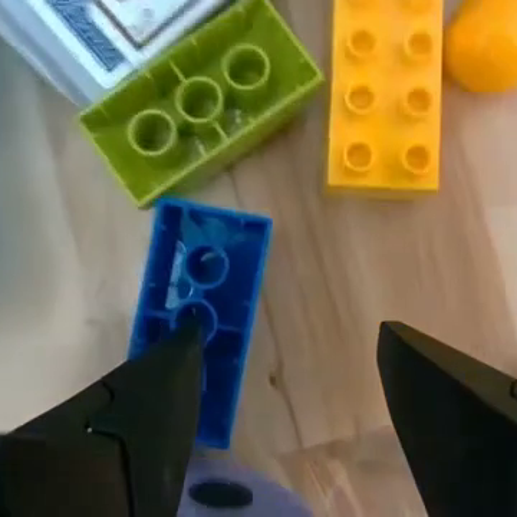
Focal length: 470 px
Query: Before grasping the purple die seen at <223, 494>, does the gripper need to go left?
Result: Yes
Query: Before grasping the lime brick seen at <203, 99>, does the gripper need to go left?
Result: Yes
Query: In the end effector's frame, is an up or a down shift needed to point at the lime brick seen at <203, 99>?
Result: Shift up.
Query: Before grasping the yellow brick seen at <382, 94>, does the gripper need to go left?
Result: No
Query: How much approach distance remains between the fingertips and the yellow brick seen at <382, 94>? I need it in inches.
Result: 1.7 in in the pointing direction.
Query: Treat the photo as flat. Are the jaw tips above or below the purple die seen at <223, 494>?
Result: In the photo, the jaw tips are above the purple die seen at <223, 494>.
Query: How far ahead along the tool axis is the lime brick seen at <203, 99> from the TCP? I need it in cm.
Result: I'd say 4.4 cm.
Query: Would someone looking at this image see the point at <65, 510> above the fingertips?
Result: No.
